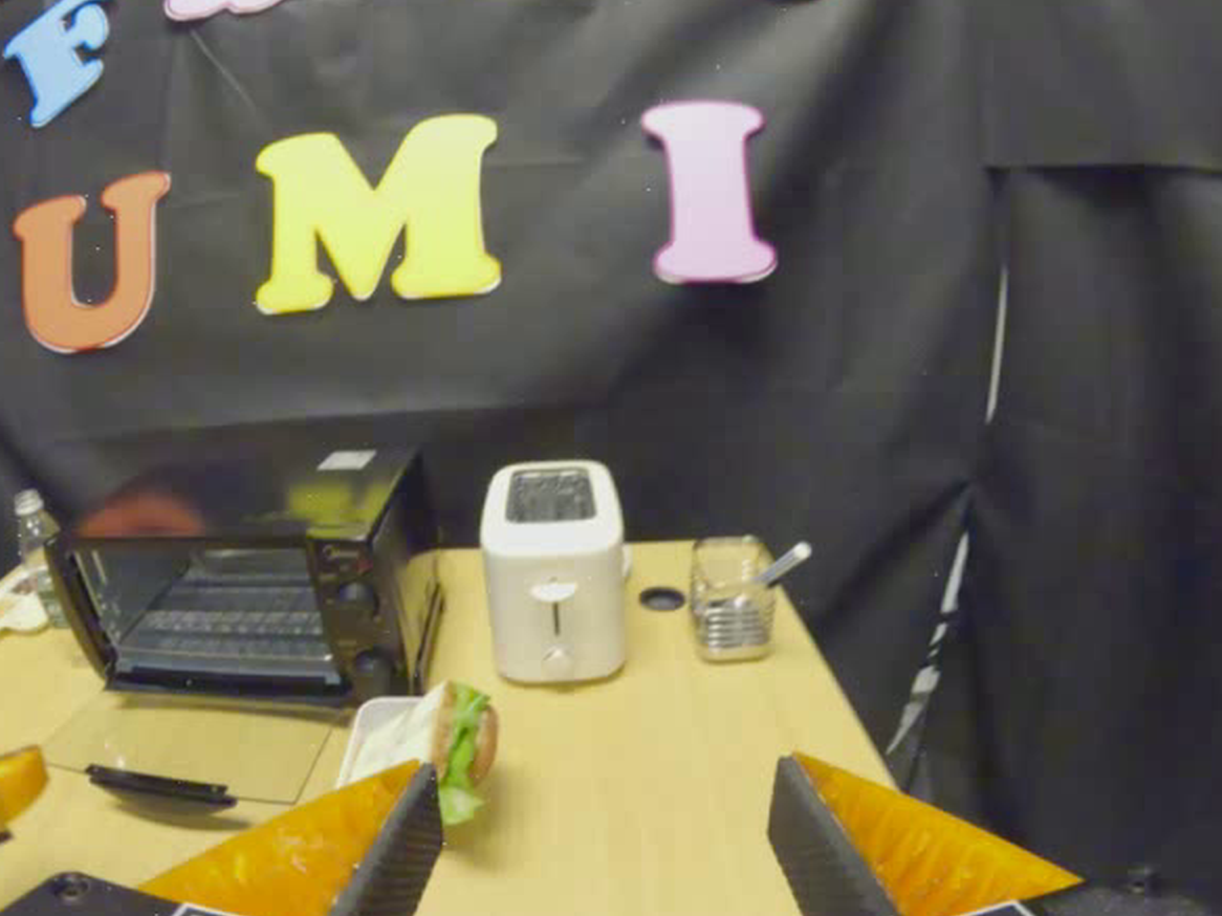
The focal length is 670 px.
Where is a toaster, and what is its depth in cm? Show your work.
Location: (554, 564)
Edges: (486, 580), (630, 564)
Size in pixels = sqrt((630 - 486)**2 + (580 - 564)**2) = 145 px
Actual size ~ 12.9 cm
Depth = focal length * actual size / size in pixels = 670 * 12.9 / 145 = 59.6 cm
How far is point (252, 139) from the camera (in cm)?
76.9
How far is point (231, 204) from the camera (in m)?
0.81
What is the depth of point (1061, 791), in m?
0.70
